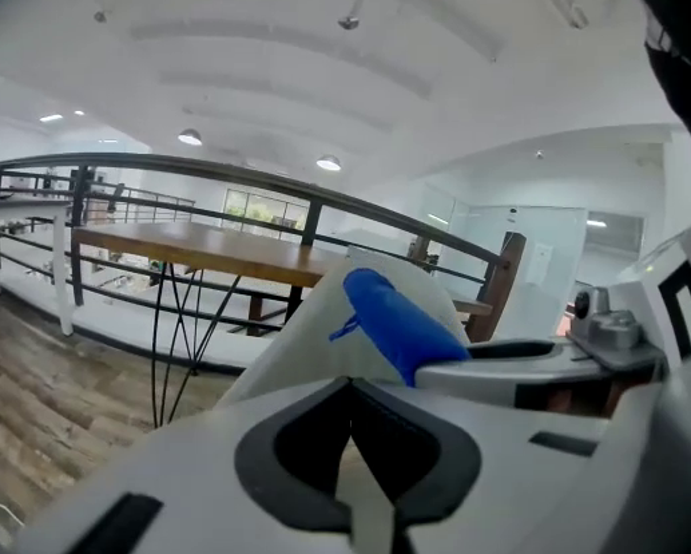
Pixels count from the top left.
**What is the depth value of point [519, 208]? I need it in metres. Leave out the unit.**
2.90

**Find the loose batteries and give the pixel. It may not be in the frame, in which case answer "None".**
None

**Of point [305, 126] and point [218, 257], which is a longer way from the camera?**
point [305, 126]

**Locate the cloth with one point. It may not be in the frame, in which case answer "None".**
[398, 324]

